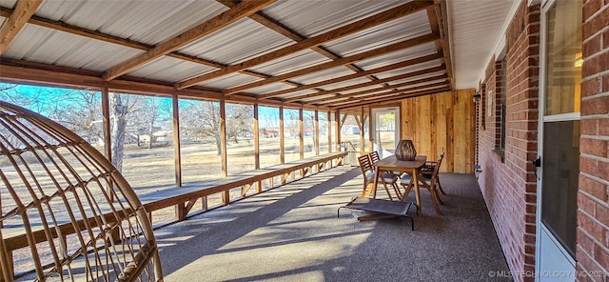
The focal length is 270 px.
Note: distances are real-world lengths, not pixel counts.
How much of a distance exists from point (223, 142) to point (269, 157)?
2146mm

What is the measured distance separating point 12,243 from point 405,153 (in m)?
4.80

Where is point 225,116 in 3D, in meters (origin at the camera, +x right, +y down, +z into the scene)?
(-1.48, -0.45, 5.00)

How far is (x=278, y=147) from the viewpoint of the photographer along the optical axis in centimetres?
735

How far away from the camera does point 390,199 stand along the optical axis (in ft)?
14.1

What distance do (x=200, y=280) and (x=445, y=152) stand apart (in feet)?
22.1

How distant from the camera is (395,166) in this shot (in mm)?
3957

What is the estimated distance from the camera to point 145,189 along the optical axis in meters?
4.48

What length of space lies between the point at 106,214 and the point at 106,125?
117cm

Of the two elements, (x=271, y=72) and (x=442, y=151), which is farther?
(x=442, y=151)

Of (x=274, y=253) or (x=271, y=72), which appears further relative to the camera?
(x=271, y=72)

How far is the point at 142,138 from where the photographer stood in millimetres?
5211

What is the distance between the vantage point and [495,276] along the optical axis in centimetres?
223

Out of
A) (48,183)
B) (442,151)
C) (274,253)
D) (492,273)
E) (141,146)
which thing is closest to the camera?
(492,273)

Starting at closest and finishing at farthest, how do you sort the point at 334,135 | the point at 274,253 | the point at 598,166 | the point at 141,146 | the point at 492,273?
the point at 598,166
the point at 492,273
the point at 274,253
the point at 141,146
the point at 334,135

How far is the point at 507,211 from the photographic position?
2.42 meters

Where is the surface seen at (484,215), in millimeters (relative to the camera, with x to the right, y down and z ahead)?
(2416, 1001, 3600)

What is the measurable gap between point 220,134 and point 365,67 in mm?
2872

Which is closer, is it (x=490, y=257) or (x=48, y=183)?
(x=490, y=257)

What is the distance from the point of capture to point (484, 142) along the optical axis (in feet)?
14.9

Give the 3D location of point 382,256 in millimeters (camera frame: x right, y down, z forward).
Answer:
(752, 1121, 2605)

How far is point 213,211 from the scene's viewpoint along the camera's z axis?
4.21 m

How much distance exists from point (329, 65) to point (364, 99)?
14.1 ft
